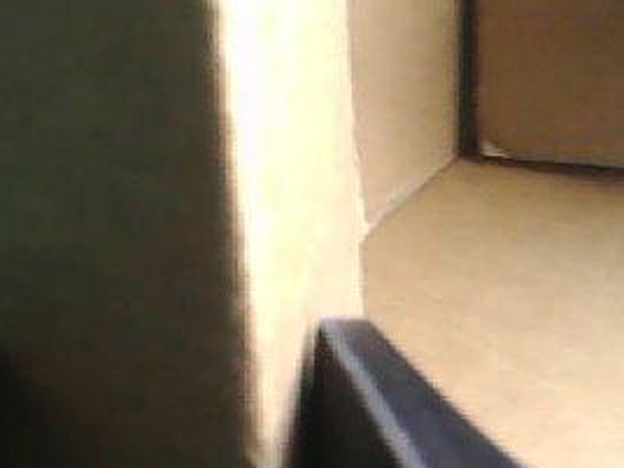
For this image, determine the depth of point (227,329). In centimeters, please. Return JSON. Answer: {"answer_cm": 9.9}
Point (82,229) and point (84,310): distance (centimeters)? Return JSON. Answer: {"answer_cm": 0.9}
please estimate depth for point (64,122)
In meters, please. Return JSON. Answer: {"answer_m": 0.096}
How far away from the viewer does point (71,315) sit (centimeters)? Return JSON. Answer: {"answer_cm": 10.6}
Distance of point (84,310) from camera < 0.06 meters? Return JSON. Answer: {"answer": false}
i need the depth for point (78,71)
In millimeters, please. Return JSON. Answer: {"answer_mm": 93}
